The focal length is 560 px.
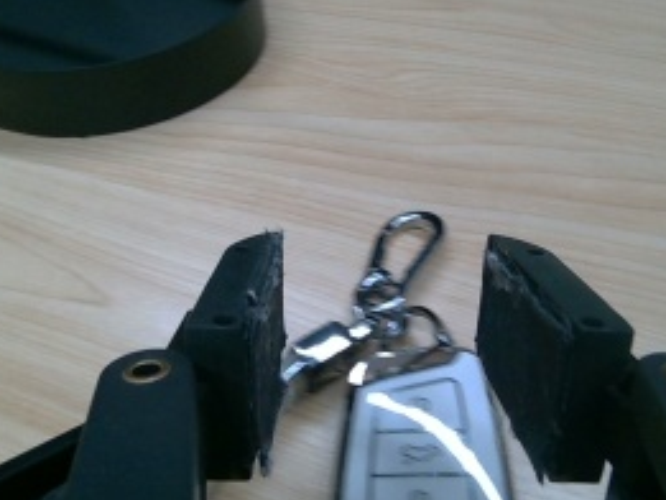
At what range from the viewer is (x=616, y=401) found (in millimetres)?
73

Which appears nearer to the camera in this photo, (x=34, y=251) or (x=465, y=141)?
(x=34, y=251)

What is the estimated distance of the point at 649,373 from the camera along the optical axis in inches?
2.70

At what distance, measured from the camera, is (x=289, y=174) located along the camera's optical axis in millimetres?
211

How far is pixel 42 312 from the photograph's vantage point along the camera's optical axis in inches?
6.74

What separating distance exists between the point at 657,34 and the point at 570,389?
272 mm

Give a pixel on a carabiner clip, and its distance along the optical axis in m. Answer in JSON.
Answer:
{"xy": [407, 246], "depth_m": 0.186}

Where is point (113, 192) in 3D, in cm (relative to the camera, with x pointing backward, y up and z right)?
(-20.7, 2.1, -8.2)

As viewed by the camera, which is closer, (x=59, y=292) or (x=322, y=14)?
(x=59, y=292)

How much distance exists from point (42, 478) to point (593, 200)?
19.0 centimetres

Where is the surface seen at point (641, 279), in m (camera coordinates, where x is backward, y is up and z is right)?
(-0.174, -0.009, 0.098)

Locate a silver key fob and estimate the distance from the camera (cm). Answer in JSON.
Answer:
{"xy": [424, 478], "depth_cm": 11.6}

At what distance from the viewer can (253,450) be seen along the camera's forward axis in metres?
0.079

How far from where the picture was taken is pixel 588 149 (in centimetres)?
21.8

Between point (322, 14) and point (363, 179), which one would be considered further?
point (322, 14)

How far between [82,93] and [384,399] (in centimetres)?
16.8

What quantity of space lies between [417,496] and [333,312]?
0.218 feet

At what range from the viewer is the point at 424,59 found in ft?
0.870

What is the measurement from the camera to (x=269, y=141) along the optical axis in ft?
0.738
